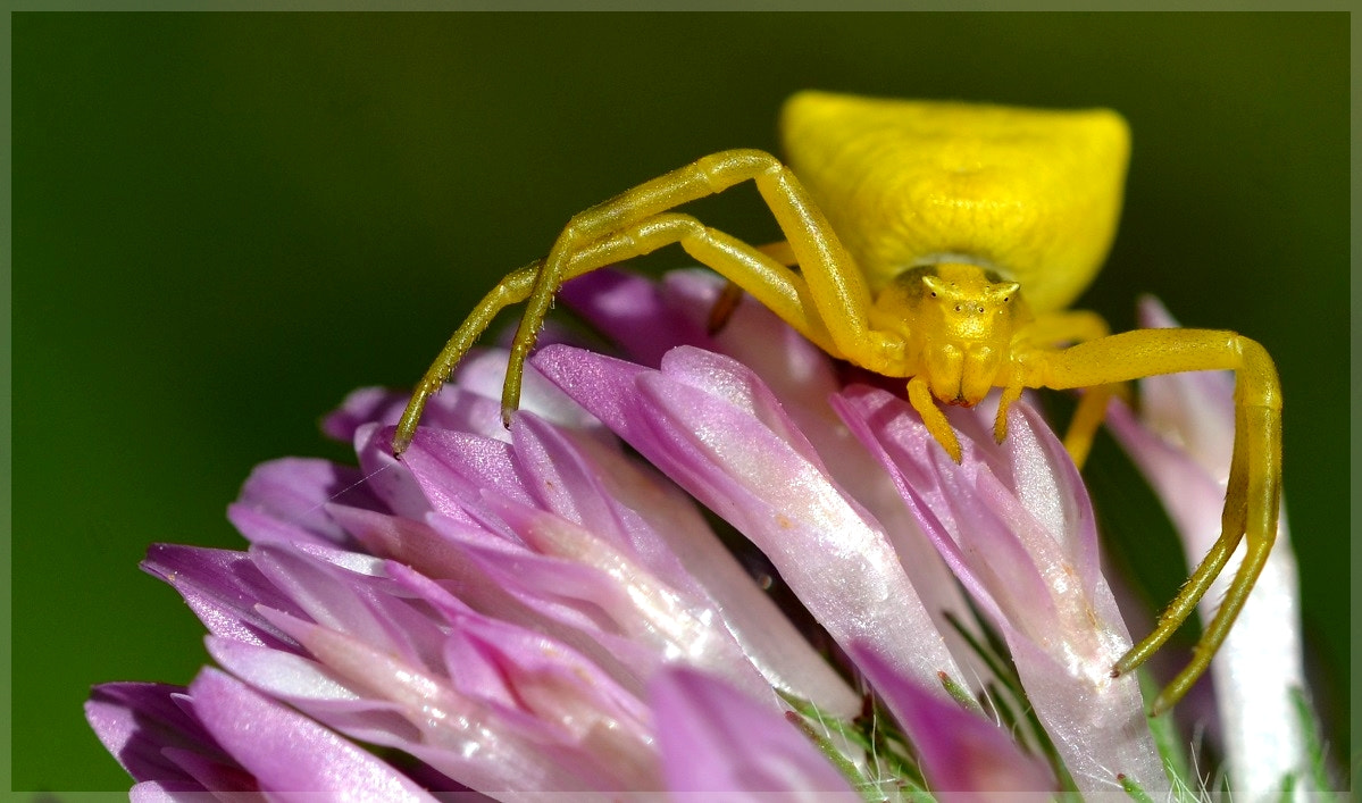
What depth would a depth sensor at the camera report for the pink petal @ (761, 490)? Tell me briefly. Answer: The z-distance from the camera to the pink petal @ (761, 490) is 0.038m.
